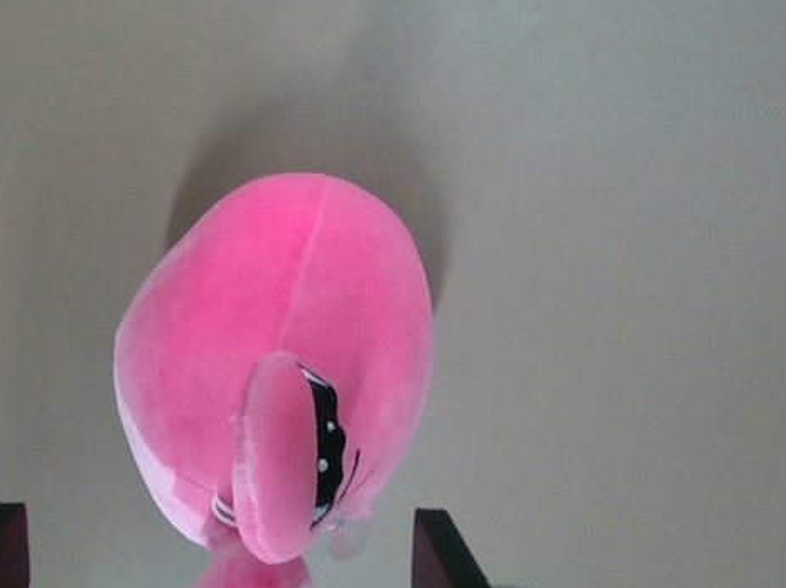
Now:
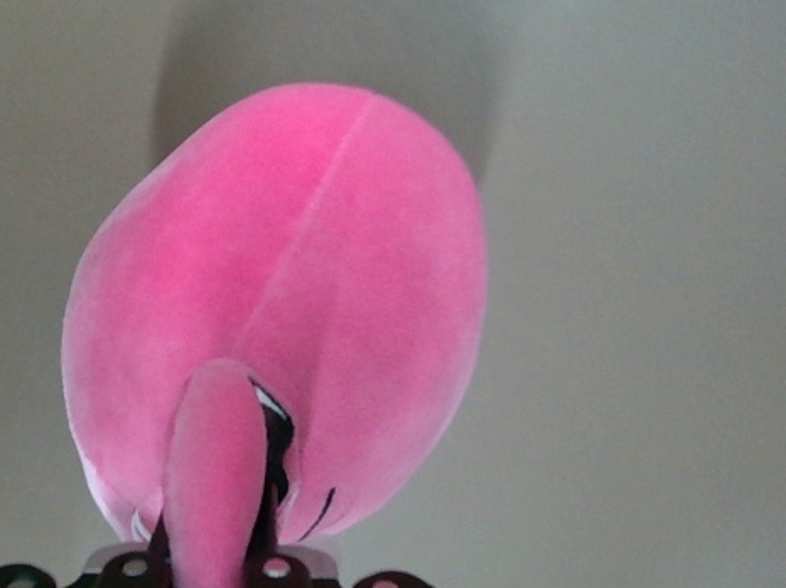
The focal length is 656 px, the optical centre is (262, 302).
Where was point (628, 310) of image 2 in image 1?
[599, 395]
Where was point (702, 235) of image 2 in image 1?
[662, 333]
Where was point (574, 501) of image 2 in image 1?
[551, 565]
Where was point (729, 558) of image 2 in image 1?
out of view
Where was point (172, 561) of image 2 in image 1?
on the gripper
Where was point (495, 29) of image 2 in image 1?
[487, 154]
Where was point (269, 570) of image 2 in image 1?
on the gripper
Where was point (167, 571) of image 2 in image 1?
on the gripper
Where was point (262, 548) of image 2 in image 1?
on the gripper
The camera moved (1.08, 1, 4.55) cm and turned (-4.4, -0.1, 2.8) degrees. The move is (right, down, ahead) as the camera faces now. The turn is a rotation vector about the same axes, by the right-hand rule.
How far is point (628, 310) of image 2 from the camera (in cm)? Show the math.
Match in image 1: (599, 395)
Lens distortion: small
With the camera's turn undone = (599, 395) rotated by (4.4, 0.1, -2.8) degrees = (601, 328)
Disparity in x = 601 - 628 = -27 px
Pixels from centre = 601 - 262 = 339 px
Depth = (focal length · move right - pixels from centre · move ahead) / disparity = (656 · 1.08 - 339 · 4.55) / (-27) = (708.48 - 1542.45) / (-27) = -833.97 / (-27) = 30.9 cm
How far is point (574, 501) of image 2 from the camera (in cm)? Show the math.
Match in image 1: (551, 565)
Lens distortion: small
With the camera's turn undone = (551, 565) rotated by (4.4, 0.1, -2.8) degrees = (556, 494)
Disparity in x = 556 - 574 = -18 px
Pixels from centre = 556 - 262 = 294 px
Depth = (focal length · move right - pixels from centre · move ahead) / disparity = (656 · 1.08 - 294 · 4.55) / (-18) = (708.48 - 1337.7) / (-18) = -629.22 / (-18) = 35.0 cm
